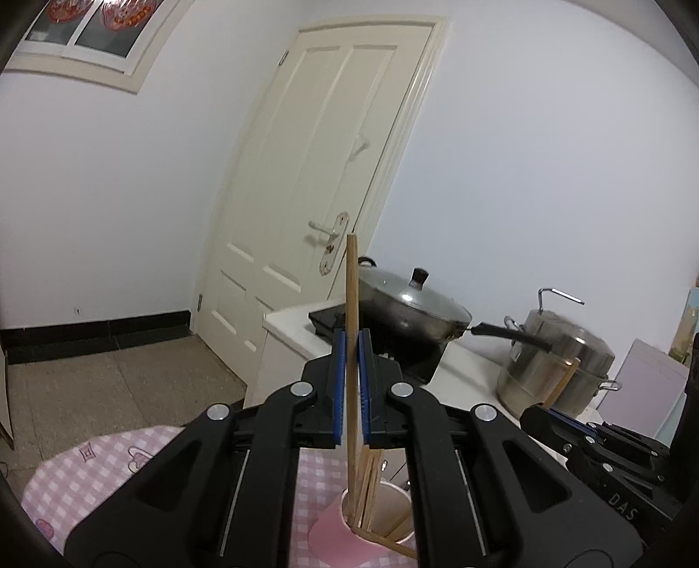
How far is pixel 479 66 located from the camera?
74.6cm

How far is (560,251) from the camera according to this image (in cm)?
67.1

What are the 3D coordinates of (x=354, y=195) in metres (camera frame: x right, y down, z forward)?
(0.013, -0.277, 0.993)

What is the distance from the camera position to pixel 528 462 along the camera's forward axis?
0.144 feet

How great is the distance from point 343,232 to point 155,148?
102.7 cm

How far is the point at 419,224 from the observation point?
88.9cm

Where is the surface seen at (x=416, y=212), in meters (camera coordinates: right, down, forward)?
(0.220, -0.195, 0.892)

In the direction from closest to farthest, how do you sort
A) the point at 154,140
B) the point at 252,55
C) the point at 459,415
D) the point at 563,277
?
the point at 459,415 → the point at 563,277 → the point at 154,140 → the point at 252,55

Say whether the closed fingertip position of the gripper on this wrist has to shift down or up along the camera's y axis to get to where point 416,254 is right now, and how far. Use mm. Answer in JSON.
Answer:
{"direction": "up", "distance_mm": 85}

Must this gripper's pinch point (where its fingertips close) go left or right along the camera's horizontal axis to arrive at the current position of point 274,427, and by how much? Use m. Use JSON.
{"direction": "left", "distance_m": 0.020}

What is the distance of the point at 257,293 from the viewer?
1.240 meters

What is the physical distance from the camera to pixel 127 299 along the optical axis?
1.109 meters

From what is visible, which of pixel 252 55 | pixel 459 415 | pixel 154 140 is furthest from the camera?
pixel 252 55

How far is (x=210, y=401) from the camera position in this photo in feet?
3.503

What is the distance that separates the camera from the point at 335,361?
0.095 m

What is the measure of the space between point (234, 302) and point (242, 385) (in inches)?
18.09

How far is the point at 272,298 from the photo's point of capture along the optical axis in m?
1.196

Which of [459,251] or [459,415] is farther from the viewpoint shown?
[459,251]

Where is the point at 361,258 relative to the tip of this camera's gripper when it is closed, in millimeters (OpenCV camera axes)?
(29, -67, 688)

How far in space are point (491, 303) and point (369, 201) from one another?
553mm

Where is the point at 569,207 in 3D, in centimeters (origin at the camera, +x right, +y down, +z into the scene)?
(70.9, -20.2, 65.0)

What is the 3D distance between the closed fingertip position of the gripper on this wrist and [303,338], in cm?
42.2

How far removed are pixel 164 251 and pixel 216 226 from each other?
0.344 metres

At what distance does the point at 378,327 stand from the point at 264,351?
25.8 centimetres

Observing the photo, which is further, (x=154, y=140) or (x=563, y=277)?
(x=154, y=140)

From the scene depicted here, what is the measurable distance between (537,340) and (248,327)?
1245mm

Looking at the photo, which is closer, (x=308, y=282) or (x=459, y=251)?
(x=459, y=251)
